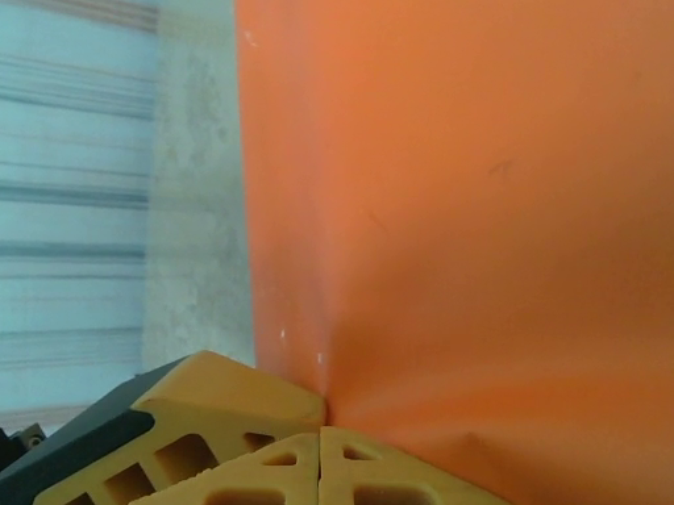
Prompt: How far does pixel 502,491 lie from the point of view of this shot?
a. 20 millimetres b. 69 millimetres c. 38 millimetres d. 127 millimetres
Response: b.

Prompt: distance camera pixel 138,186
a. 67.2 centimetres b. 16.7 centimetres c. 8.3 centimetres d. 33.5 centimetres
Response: a.

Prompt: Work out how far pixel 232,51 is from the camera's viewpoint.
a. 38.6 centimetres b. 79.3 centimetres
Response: a.

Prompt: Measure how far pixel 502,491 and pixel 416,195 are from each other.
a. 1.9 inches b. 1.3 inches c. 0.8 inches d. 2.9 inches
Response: a.

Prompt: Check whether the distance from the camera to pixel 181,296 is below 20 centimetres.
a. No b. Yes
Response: a.

